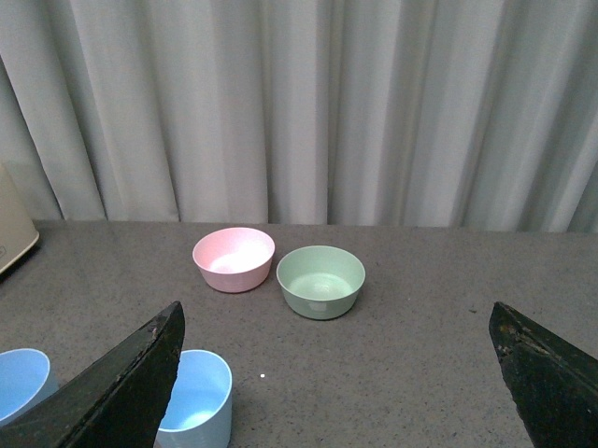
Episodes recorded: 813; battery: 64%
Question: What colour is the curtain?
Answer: The curtain is grey.

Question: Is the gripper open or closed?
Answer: Wide open.

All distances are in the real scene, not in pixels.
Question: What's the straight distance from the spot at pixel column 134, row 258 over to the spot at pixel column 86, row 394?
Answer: 604mm

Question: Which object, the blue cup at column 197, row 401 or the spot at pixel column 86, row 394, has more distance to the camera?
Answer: the blue cup at column 197, row 401

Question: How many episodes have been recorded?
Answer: 813 episodes

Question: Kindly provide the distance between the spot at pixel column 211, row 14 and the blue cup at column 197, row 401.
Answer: 509mm

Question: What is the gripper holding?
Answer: The gripper isn't holding anything.

